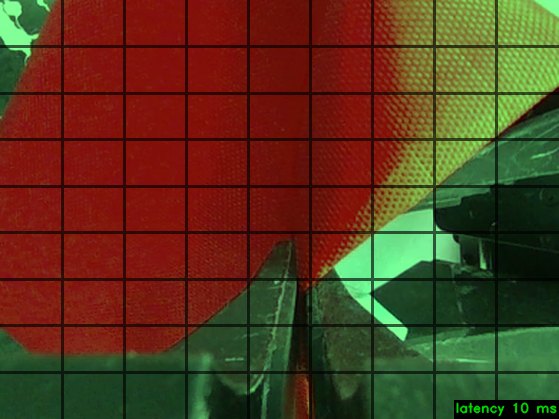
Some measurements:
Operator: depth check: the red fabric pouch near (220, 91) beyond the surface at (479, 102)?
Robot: yes
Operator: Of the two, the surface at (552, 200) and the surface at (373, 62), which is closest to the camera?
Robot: the surface at (373, 62)
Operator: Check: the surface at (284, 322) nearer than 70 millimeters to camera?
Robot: no
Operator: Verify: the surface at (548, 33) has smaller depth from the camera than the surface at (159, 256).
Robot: yes
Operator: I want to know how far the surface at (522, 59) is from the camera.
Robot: about 102 millimeters
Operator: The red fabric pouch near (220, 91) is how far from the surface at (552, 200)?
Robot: about 111 millimeters
